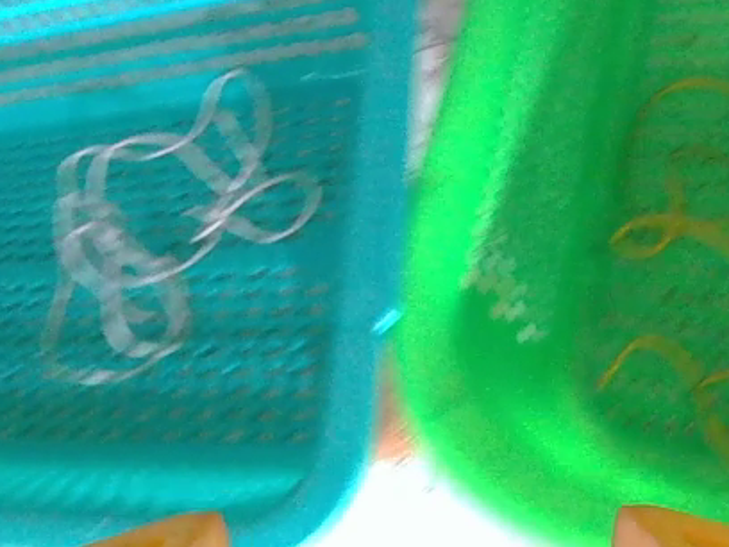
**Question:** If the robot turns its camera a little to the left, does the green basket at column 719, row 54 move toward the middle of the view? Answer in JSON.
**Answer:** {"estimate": "no"}

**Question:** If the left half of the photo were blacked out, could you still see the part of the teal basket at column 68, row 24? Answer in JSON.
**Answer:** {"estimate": "no"}

